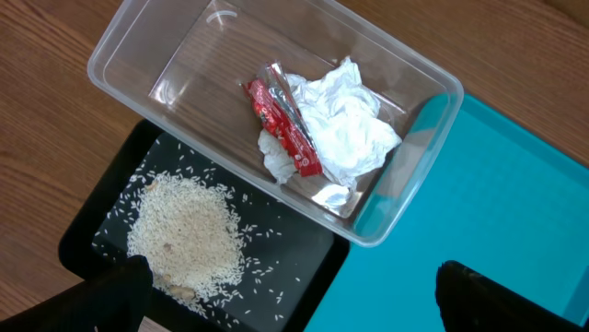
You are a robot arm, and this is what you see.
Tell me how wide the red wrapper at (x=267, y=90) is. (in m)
0.039
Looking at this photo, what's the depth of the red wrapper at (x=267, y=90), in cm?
32.2
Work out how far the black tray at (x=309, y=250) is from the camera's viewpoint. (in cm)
36.2
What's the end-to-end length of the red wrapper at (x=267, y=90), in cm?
12.3
